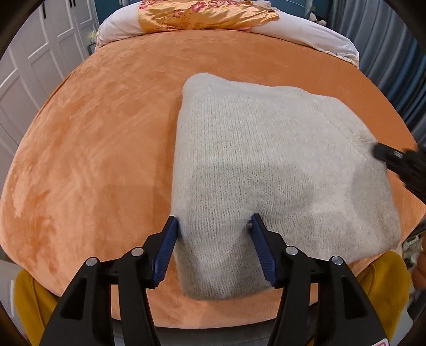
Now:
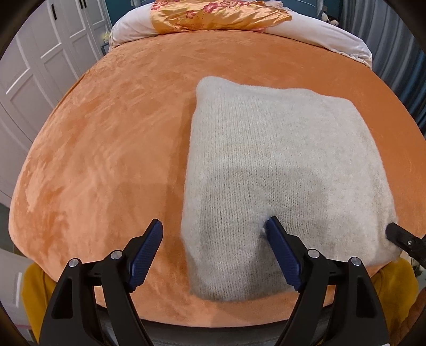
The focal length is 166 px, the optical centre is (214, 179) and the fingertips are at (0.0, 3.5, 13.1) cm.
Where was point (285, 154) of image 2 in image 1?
[277, 150]
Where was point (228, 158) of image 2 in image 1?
[218, 156]
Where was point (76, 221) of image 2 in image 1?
[62, 225]
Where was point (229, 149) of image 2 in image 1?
[219, 147]
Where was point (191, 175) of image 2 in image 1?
[180, 174]
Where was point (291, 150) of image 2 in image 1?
[283, 146]
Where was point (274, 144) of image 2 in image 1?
[265, 141]
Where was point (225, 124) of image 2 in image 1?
[215, 122]
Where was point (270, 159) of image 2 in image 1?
[262, 155]
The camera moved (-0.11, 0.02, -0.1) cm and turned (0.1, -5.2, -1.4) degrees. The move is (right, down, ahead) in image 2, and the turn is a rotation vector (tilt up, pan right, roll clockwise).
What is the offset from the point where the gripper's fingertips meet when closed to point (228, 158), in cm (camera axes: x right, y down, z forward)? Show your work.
Same point in image 1: (218, 156)
Lens distortion: small
With the camera's turn undone = (218, 156) rotated by (-0.1, 5.2, 1.4) degrees = (234, 156)
Shift in x = 234 − 228 = 6 px, too small to triangulate
Depth ≈ 14.0 cm
Right of the camera = (x − centre x) × depth ÷ focal length = (228 − 214) × 14.0 ÷ 166 = 1.2 cm
Down from the camera = (y − centre y) × depth ÷ focal length = (158 − 179) × 14.0 ÷ 166 = -1.8 cm
From the fingertips = (right, down, depth) − fingertips = (1.2, -1.8, 14.0) − (0.0, 3.5, 13.1) = (1.2, -5.3, 0.9) cm
If I closed now, would that point be between the fingertips? no
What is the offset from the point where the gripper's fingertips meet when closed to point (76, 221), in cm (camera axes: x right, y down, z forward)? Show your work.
Same point in image 1: (62, 225)
Lens distortion: too large to triangulate
Depth ≈ 17.4 cm
Right of the camera ≈ -20.3 cm
Down from the camera ≈ 6.1 cm
From the fingertips = (right, down, depth) − fingertips = (-20.3, 6.1, 17.4) − (0.0, 3.5, 13.1) = (-20.3, 2.6, 4.3) cm
If I closed now, would that point be between the fingertips? no
